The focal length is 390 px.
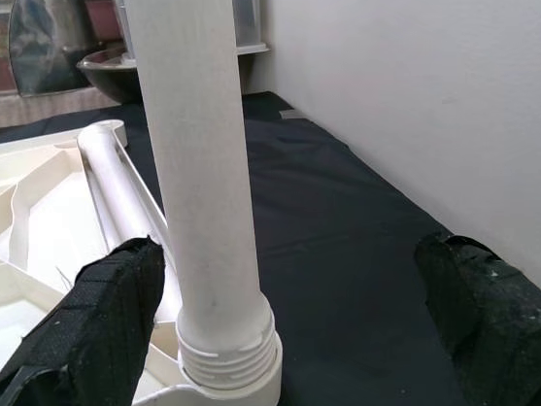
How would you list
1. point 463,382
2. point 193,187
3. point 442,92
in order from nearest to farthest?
point 463,382
point 193,187
point 442,92

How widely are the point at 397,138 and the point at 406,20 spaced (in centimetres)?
12.2

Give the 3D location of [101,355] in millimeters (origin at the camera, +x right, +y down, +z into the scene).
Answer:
(-29, 26, 65)

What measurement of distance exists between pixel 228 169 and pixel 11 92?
111.7 cm

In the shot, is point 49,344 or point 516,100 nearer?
point 49,344

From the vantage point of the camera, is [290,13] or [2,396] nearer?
[2,396]

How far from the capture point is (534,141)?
0.302 metres

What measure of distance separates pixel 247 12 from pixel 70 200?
1.678 feet

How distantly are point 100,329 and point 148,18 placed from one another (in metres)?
0.095

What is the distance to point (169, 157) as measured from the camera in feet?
0.477

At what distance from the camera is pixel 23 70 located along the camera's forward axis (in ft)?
3.197

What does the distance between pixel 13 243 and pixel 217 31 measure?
303 millimetres

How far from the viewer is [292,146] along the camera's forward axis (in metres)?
0.536

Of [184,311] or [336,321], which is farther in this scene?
[336,321]

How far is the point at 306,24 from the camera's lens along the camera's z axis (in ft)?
1.979

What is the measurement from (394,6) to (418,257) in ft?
1.292

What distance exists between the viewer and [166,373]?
0.209 m

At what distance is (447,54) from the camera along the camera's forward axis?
365 mm

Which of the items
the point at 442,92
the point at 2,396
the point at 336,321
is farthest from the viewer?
the point at 442,92

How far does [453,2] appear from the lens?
0.349 meters

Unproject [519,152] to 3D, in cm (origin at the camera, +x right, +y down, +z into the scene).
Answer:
(19.6, -3.9, 31.6)

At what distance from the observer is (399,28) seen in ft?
1.361

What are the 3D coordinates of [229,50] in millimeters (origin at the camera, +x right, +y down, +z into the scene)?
(-14, -52, 135)
